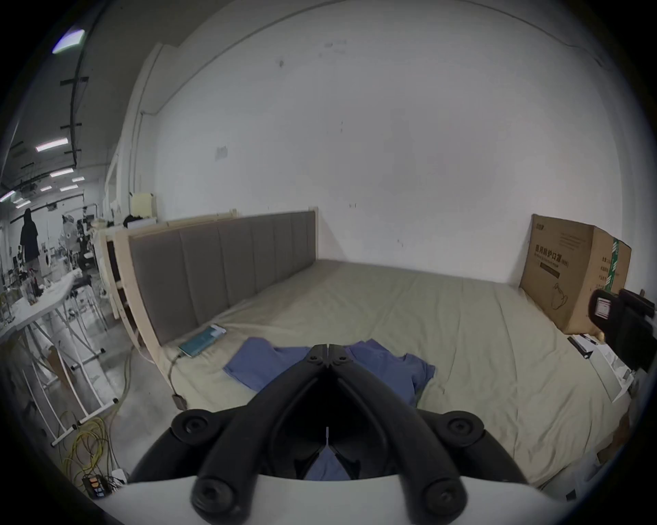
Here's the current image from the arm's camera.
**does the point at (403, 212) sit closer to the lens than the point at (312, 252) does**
Yep.

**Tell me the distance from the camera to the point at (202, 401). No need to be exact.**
30 centimeters.

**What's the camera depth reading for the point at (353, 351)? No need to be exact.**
47 centimeters.

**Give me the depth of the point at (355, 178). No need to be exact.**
120 centimeters.

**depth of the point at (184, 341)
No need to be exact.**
48 centimeters.

